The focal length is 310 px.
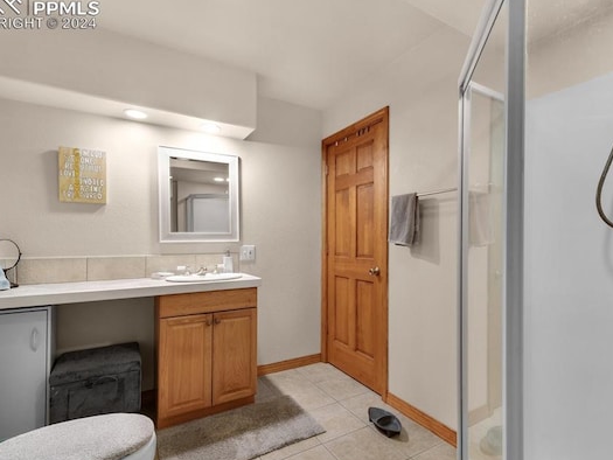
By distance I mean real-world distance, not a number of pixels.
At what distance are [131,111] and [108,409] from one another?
1.85m

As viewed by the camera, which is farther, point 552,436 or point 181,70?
point 181,70

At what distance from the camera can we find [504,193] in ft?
2.00

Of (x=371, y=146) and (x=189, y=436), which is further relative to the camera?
(x=371, y=146)

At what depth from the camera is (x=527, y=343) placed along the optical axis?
140 centimetres

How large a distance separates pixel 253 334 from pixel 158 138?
5.31ft

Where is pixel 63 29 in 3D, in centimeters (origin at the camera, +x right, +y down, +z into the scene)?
(-138, -115, 190)

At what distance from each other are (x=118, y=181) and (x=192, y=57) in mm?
1010

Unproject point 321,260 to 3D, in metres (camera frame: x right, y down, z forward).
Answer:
(0.16, 0.31, 3.03)

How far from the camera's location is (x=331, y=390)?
2.40 m

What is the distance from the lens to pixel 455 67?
1734 millimetres

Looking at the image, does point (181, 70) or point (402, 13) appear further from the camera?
point (181, 70)

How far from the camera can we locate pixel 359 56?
2184 millimetres

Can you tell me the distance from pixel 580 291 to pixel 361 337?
161 cm

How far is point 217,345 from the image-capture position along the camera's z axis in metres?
2.05

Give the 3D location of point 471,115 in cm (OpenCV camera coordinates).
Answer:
(64, -44, 115)

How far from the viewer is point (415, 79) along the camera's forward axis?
6.67 ft

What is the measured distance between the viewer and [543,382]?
1.32m

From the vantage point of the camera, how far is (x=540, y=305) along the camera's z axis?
136 centimetres

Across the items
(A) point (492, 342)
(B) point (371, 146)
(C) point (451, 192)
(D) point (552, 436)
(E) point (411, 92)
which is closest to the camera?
(A) point (492, 342)

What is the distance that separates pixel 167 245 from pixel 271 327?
1.12 m

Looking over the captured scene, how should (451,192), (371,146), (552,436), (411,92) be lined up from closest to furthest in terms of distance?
1. (552,436)
2. (451,192)
3. (411,92)
4. (371,146)

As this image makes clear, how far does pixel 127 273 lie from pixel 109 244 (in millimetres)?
238
